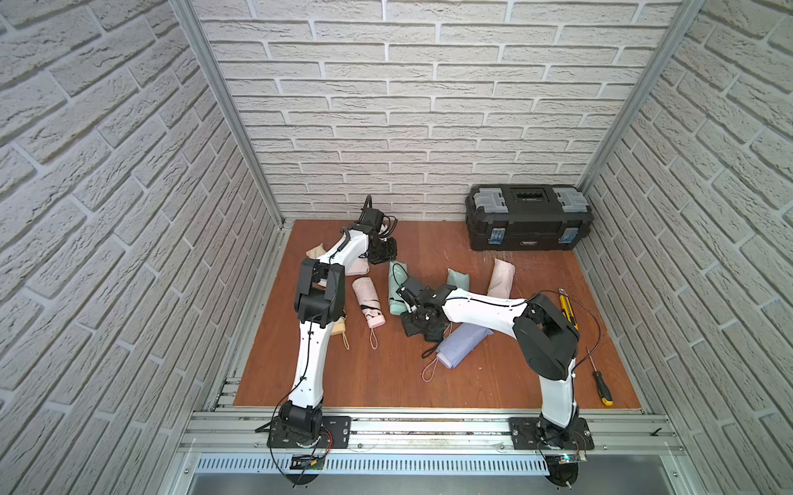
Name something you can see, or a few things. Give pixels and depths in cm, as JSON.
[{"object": "black folded umbrella", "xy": [428, 353], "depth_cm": 88.4}, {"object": "lilac sleeved umbrella", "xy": [464, 339], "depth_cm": 88.9}]
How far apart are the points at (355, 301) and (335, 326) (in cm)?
10.8
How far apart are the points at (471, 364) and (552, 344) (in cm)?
39.0
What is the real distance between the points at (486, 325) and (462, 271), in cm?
50.2
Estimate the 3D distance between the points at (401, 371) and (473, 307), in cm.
37.9
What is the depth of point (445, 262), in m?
1.105
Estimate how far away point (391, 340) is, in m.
0.913
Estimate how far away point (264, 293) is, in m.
1.033
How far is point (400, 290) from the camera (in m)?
0.747
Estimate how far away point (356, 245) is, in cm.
74.2
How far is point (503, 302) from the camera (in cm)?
57.3
